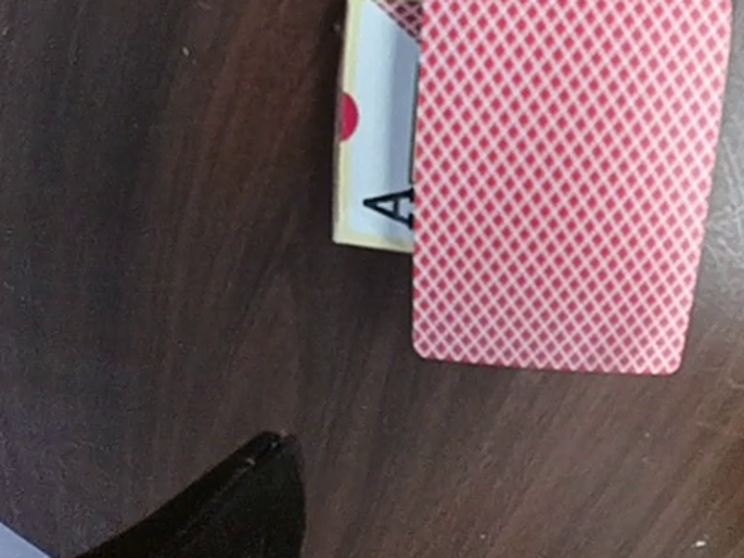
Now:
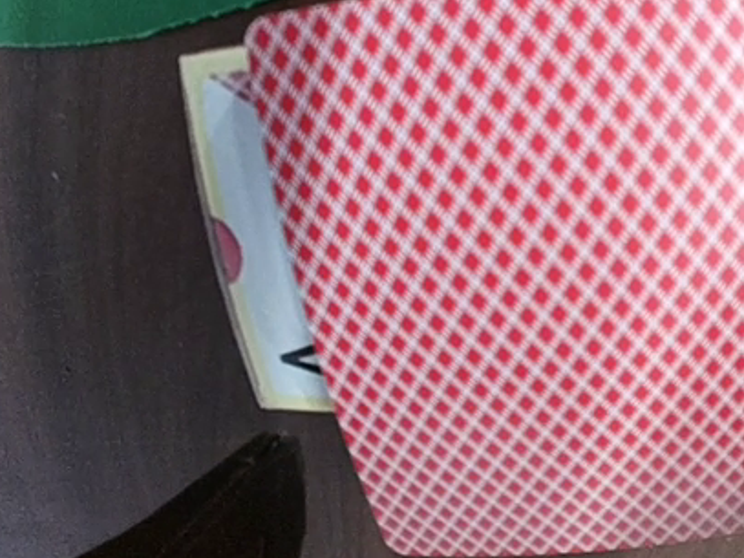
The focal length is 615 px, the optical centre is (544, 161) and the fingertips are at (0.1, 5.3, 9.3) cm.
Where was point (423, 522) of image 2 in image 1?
[449, 328]
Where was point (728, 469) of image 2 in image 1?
[657, 335]
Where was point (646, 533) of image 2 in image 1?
[598, 359]
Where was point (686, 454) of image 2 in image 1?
[632, 316]
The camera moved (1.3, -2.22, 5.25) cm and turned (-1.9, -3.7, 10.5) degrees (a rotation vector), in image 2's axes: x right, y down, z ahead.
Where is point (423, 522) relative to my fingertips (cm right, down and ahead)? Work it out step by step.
Same point in image 1: (449, 328)
Lens distortion: too large to triangulate
Estimated depth ≈ 8.6 cm
Right of the camera ≈ -1.9 cm
Down from the camera ≈ 5.8 cm
From the fingertips = (right, down, depth) - fingertips = (-1.9, 5.8, 8.6) - (0.1, 5.3, 9.3) = (-2.0, 0.5, -0.7) cm
Between the fingers? maybe
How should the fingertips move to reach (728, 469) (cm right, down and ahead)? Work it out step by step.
Same point in image 1: (657, 335)
Lens distortion: too large to triangulate
Estimated depth ≈ 8.2 cm
Right of the camera ≈ 2.8 cm
Down from the camera ≈ 4.6 cm
From the fingertips = (right, down, depth) - fingertips = (2.8, 4.6, 8.2) - (0.1, 5.3, 9.3) = (2.7, -0.7, -1.1) cm
Between the fingers? maybe
